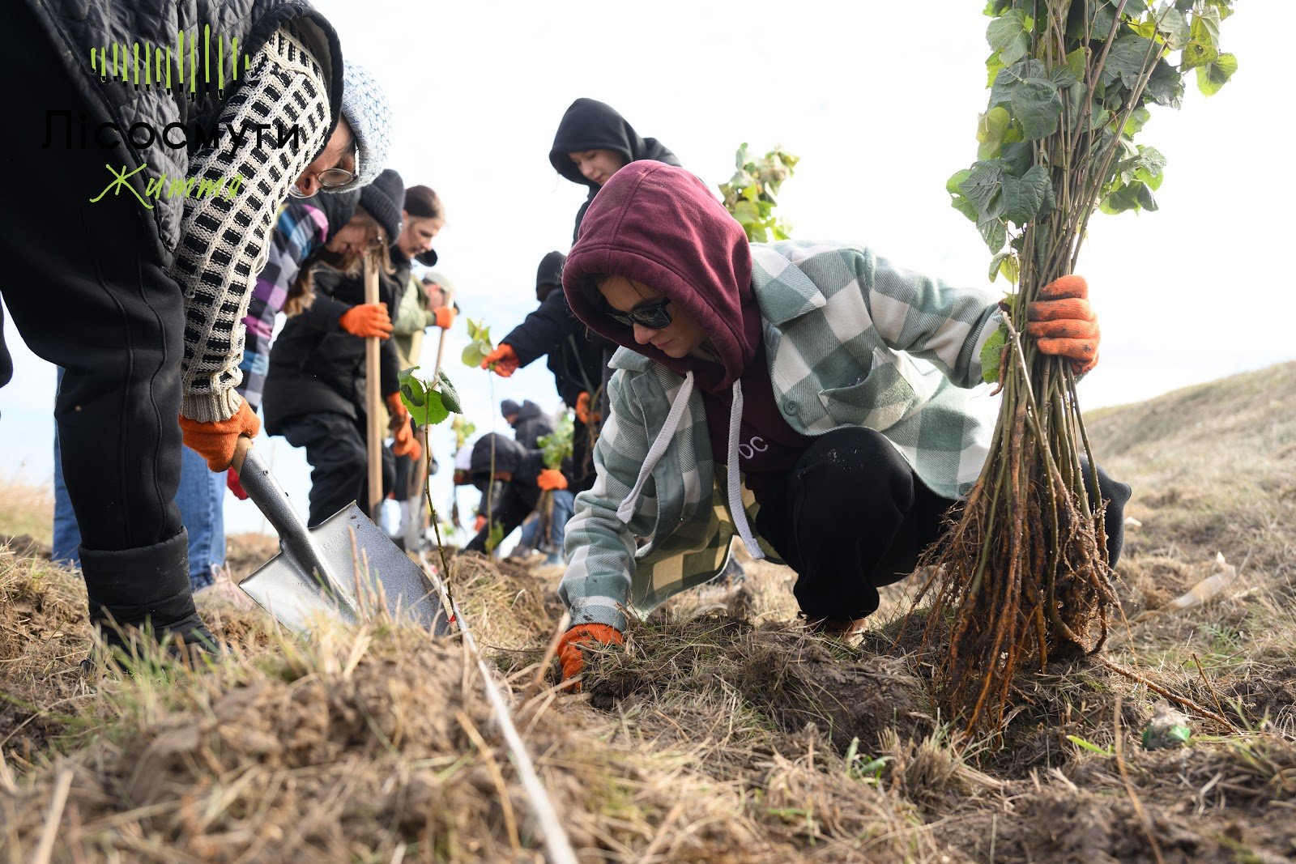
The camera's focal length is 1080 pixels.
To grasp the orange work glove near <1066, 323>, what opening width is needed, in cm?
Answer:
9.3 cm.
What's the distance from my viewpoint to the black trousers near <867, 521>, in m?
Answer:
1.723 m.
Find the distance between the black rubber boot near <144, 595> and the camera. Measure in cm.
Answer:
145.0 cm.
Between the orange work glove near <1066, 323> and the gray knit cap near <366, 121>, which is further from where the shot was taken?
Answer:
The gray knit cap.
